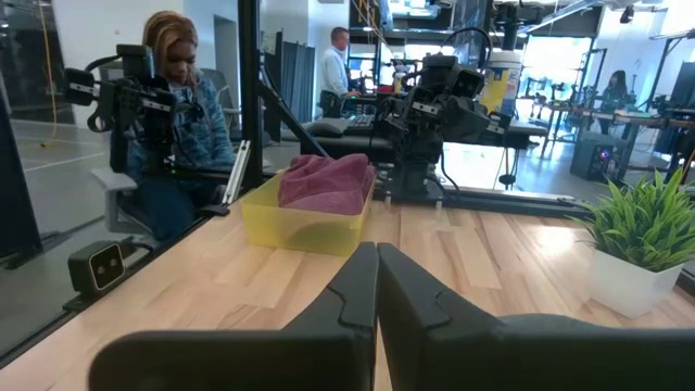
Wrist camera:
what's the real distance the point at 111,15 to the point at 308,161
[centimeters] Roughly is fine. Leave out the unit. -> 497
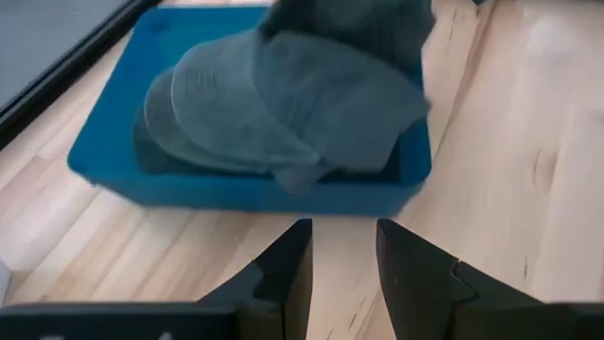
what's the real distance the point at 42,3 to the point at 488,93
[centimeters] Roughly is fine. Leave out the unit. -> 260
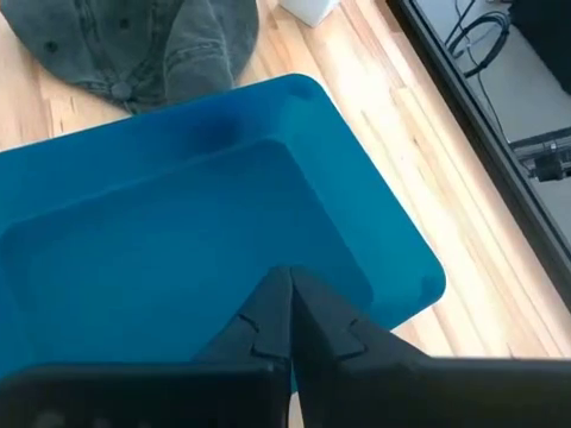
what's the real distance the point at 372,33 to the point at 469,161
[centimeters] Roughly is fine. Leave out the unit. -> 18
